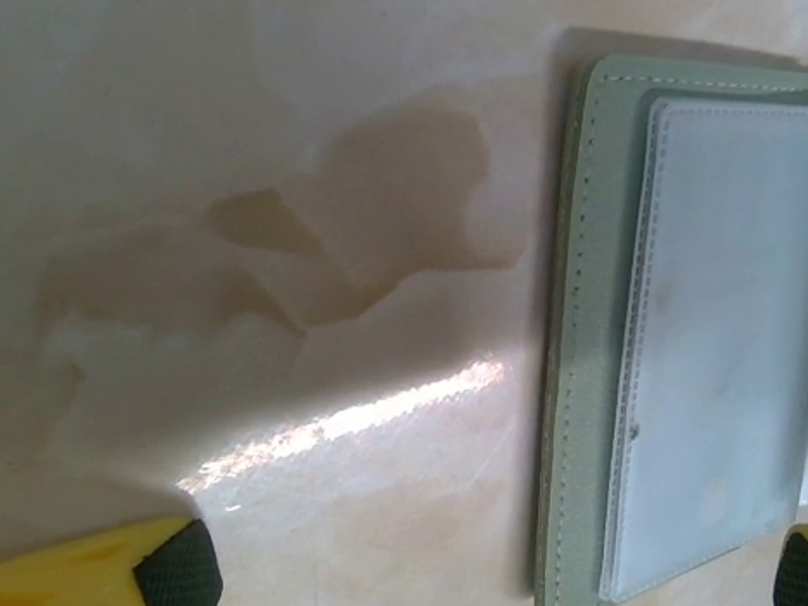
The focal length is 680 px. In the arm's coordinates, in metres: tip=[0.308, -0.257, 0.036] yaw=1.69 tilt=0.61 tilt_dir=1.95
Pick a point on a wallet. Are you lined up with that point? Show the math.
Wallet: at (725, 194)
Where the gripper would land if lowered vertically: (418, 481)
Offset right in the picture ≈ 0.057 m
Offset up in the picture ≈ 0.044 m
Picture right, in the arm's axes = (cos(yaw), sin(yaw)) = (cos(1.69), sin(1.69)) = (-0.119, 0.993)
Picture up, in the arm's axes = (-sin(yaw), cos(yaw)) = (-0.993, -0.119)
Move = offset right · picture right + offset up · picture up = 0.057 · (-0.119, 0.993) + 0.044 · (-0.993, -0.119) = (-0.050, 0.051) m
Goal = tip + move = (0.308, -0.257) + (-0.050, 0.051) = (0.258, -0.206) m
Length of the move = √((-0.050)² + 0.051²) = 0.071 m
Lined up (within 0.02 m)? 0.071 ≥ 0.02, so no
